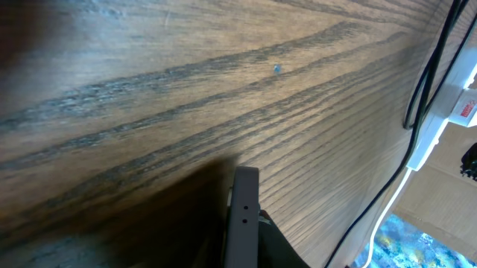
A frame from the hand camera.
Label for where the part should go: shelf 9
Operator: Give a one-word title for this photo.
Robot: Woodgrain
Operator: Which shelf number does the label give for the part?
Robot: Shelf 9
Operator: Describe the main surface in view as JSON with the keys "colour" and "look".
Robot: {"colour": "brown", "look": "wooden"}
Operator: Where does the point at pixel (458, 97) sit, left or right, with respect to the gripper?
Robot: right
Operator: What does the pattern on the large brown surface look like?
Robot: It has long, dark, wavy streaks of grain running across it.
